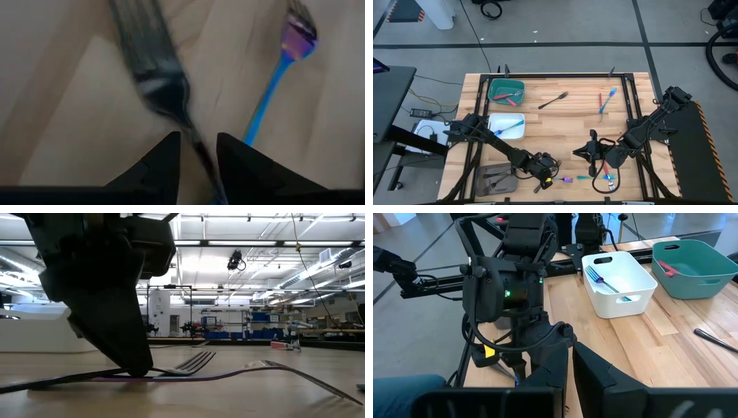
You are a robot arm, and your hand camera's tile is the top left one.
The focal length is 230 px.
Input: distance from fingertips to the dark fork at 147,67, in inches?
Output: about 1.7 in
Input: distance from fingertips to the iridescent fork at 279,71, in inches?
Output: about 2.8 in
